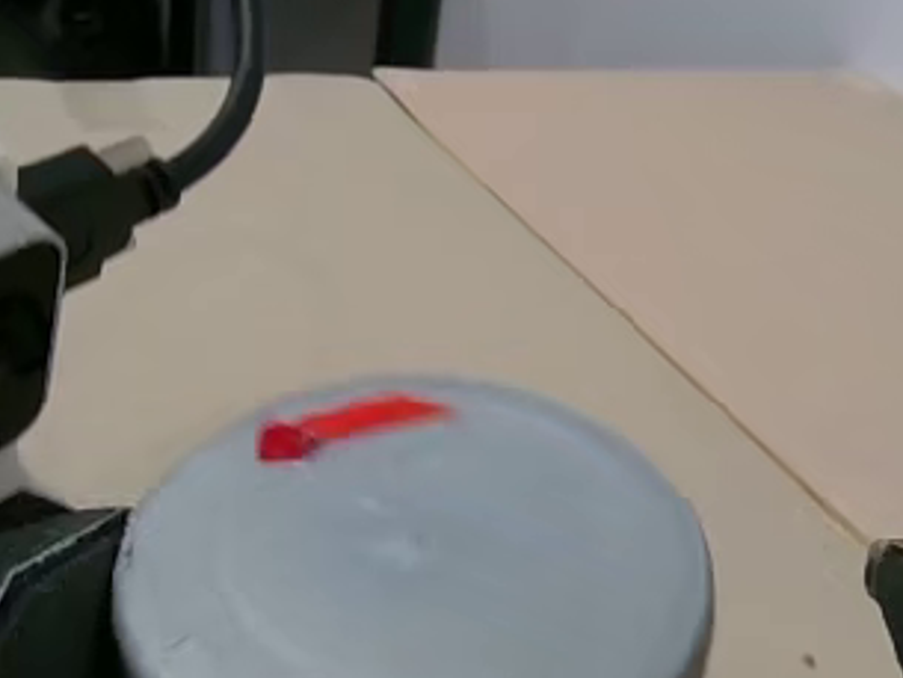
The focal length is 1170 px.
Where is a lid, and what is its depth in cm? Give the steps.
Pixel: (407, 584)
Edge pixels: (116, 617), (709, 617)
Apparent size = 709 − 116 = 593 px
Actual size ≈ 4.4 cm
Distance from the camera = focal length × actual size / apparent size = 1170 × 4.4 / 593 = 8.7 cm
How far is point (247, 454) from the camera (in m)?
0.101
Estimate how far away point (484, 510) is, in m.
0.096
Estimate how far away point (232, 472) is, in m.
0.099
